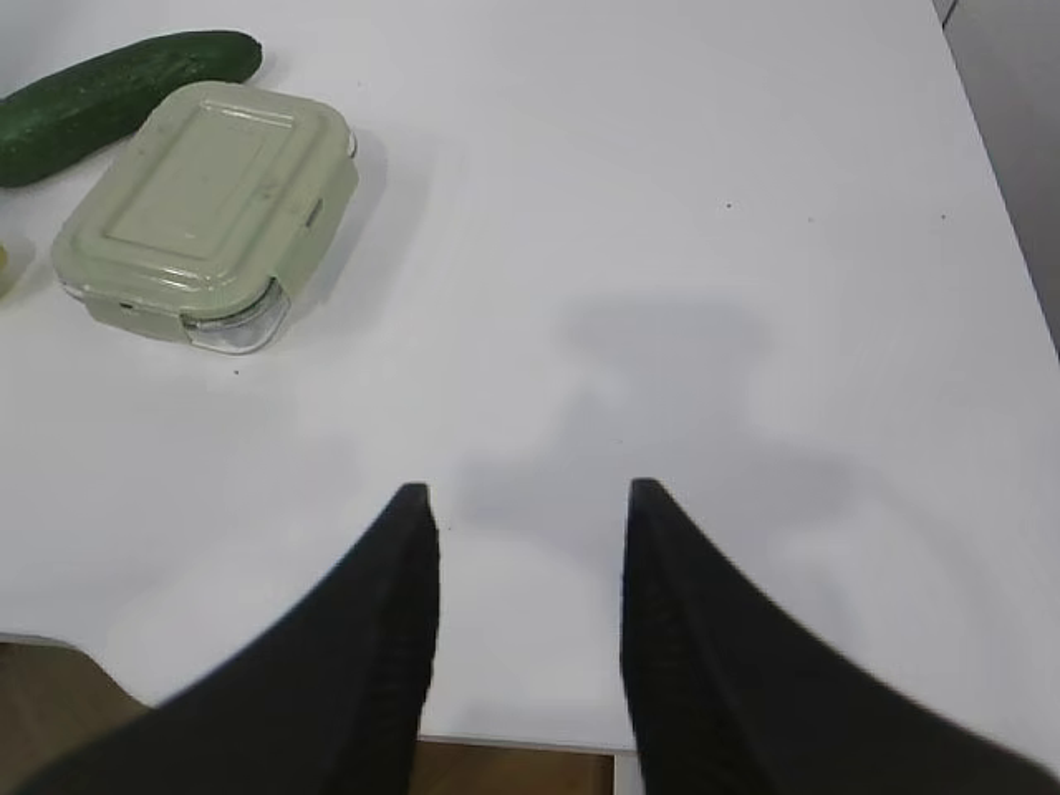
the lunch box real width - 10.7 centimetres
